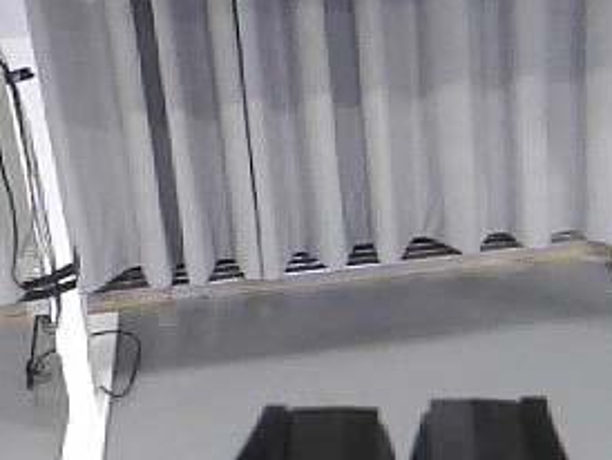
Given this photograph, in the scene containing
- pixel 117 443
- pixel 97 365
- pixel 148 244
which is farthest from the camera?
pixel 148 244

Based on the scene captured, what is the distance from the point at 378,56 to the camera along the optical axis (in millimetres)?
2038

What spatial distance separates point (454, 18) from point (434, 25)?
40mm

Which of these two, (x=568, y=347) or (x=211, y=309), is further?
(x=211, y=309)

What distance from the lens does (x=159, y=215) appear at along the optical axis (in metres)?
2.12

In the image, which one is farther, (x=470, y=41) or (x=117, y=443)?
(x=470, y=41)

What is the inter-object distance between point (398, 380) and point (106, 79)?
769 mm

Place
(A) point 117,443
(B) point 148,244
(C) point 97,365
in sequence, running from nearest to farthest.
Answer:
(A) point 117,443 < (C) point 97,365 < (B) point 148,244

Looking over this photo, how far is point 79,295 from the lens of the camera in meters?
1.73

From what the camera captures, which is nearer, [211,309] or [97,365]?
[97,365]

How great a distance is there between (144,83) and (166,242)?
320mm

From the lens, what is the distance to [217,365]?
1964 mm

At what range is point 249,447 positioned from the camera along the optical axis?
0.370 feet

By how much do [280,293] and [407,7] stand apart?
1.998ft

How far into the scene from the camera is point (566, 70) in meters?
2.12

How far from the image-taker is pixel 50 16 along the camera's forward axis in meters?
1.99

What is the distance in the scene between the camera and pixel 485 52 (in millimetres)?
2098

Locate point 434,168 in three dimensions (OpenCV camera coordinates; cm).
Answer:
(25.7, -12.2, 218.9)

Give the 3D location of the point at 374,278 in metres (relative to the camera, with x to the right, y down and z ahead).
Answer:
(0.137, 0.097, 2.215)

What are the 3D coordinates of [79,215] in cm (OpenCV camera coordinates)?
(-42.3, -2.8, 212.7)

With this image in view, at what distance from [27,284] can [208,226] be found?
548 mm

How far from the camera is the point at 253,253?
2167 mm

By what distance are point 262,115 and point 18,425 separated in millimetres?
682
